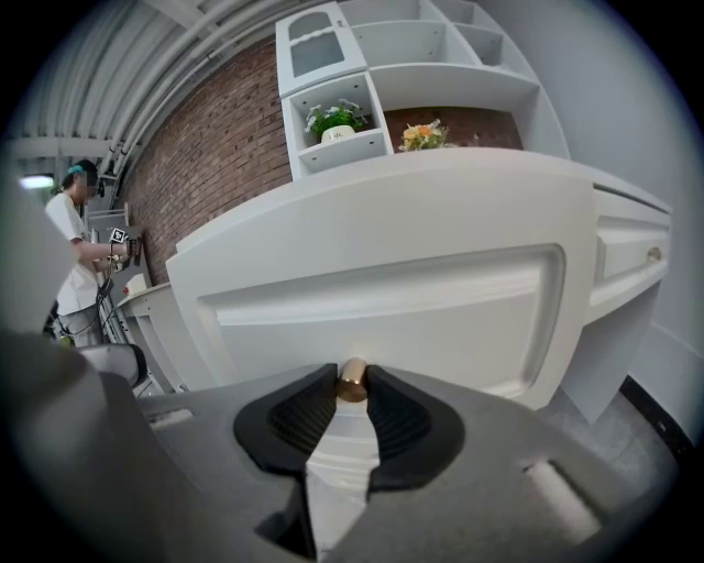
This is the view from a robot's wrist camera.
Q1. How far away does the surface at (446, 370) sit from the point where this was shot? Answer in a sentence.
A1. It's about 0.100 m away.

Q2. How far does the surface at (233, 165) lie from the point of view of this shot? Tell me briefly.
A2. About 0.738 m from the camera.

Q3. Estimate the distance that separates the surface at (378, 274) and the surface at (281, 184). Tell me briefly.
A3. Estimated: 0.896 m.

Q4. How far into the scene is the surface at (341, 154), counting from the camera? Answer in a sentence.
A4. The camera is 0.452 m from the surface at (341, 154).

